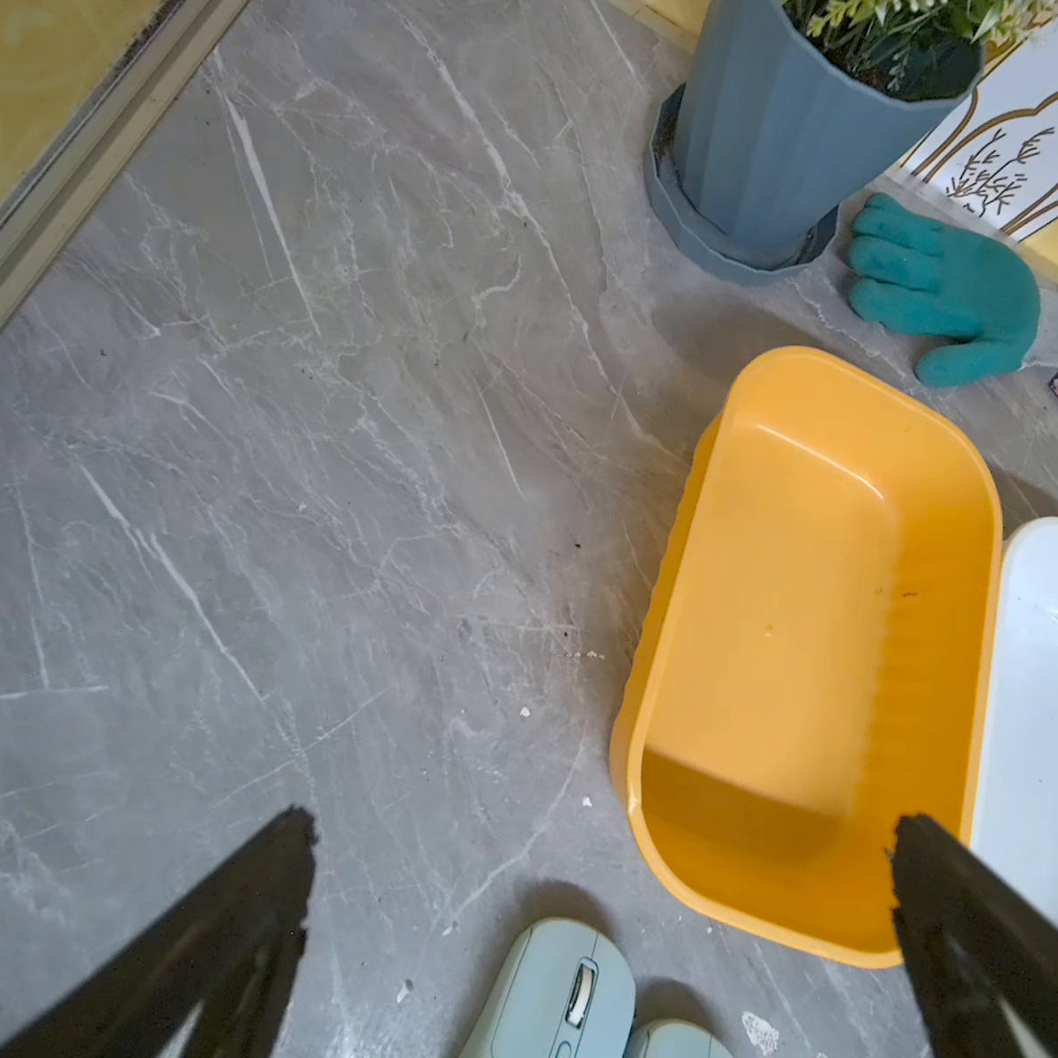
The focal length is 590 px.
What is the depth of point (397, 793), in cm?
26.3
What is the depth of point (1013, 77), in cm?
39.2
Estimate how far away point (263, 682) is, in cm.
25.8
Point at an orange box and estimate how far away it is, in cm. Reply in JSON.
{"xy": [797, 725], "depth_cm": 31.9}
